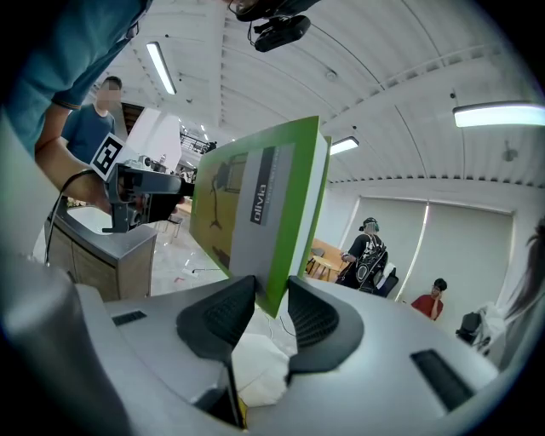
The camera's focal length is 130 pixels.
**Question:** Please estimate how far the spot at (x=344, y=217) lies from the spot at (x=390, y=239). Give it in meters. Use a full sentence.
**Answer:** A string stretched from the spot at (x=344, y=217) to the spot at (x=390, y=239) would measure 1.26m.

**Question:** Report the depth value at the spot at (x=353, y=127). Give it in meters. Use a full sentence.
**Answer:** The camera's distance to the spot at (x=353, y=127) comes out to 1.41m.

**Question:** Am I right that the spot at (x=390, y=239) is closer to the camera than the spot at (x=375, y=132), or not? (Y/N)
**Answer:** N

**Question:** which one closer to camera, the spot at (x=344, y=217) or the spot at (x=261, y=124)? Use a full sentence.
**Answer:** For the spot at (x=344, y=217) versus the spot at (x=261, y=124), closer to the camera is the spot at (x=261, y=124).

